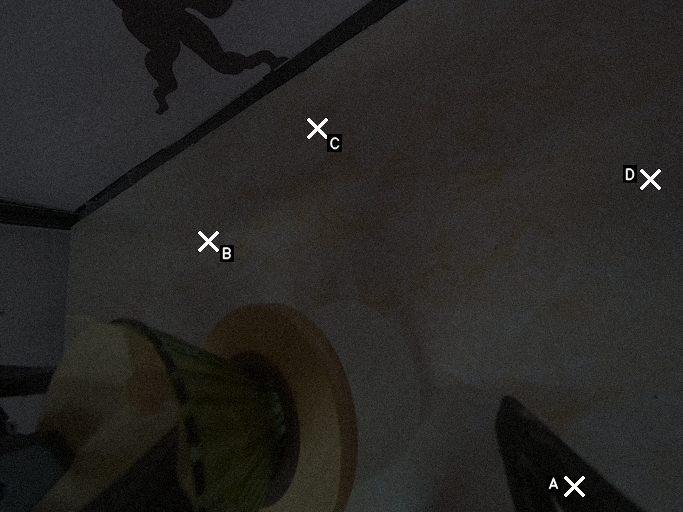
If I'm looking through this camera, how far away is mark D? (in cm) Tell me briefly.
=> 13.6 centimetres.
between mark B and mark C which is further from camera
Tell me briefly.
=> Mark B.
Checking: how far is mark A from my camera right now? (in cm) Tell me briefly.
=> Close to 6.2 centimetres.
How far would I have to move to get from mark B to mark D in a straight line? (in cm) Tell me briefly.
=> 36.5 centimetres
